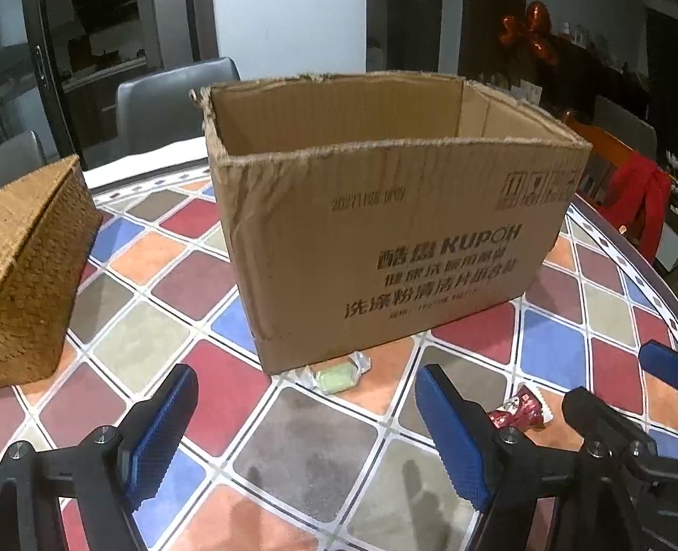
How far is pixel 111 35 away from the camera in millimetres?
2062

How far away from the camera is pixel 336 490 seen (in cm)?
15.9

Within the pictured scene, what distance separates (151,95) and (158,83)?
0.139 ft

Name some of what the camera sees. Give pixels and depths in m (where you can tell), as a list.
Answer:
- whole wicker basket [11, 280]
- green-wrapped snack [335, 377]: 0.203 m
- worktop [310, 453]: 0.175 m
- box [391, 232]: 0.152 m

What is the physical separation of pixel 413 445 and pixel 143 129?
95.8 centimetres

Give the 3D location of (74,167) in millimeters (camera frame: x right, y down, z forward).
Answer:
(-296, -126, 273)

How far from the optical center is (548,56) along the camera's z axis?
170.4cm

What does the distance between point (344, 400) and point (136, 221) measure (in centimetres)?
31.6

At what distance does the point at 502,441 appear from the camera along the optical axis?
0.072m

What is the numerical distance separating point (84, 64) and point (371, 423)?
12.874ft

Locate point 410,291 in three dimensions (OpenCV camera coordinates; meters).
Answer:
(0.042, 0.009, 0.192)

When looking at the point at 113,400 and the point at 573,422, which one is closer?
the point at 573,422

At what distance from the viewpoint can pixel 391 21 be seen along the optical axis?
2.629m

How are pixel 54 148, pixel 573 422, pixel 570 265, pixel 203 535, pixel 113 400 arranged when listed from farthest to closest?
pixel 54 148
pixel 570 265
pixel 113 400
pixel 203 535
pixel 573 422

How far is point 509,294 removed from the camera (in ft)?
0.822

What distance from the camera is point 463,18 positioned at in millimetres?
1738

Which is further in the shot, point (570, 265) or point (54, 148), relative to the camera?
point (54, 148)

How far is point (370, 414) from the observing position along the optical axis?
0.194 meters
